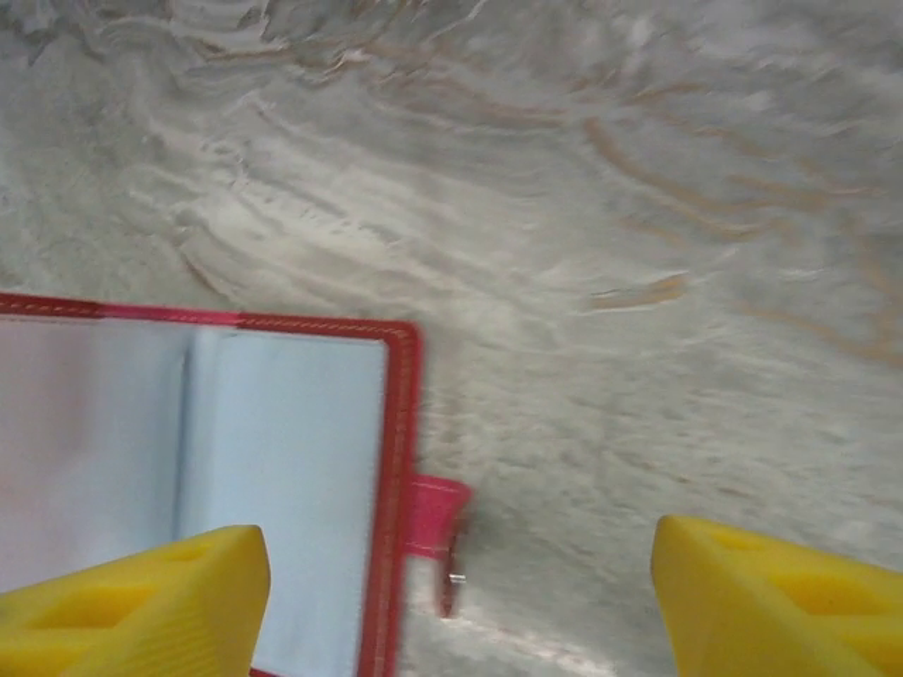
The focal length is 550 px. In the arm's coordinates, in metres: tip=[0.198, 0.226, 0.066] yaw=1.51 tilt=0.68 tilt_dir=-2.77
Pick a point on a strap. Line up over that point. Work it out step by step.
Strap: pixel (438, 515)
Going straight down, the gripper lands at: (524, 505)
Gap right in the image ≈ -0.023 m
Gap up in the image ≈ -0.003 m
Image right, in the arm's axes = (cos(yaw), sin(yaw)) = (cos(1.51), sin(1.51)) = (0.061, 0.998)
Image up, in the arm's axes = (-sin(yaw), cos(yaw)) = (-0.998, 0.061)
Move = gap right × image right + gap up × image up = -0.023 × (0.061, 0.998) + (-0.003) × (-0.998, 0.061) = (0.002, -0.023) m
Goal = tip + move = (0.198, 0.226) + (0.002, -0.023) = (0.200, 0.203) m
Distance to move = √(0.002² + (-0.023)²) = 0.023 m
Lined up to begin with (within 0.02 m)? 0.023 ≥ 0.02, so no
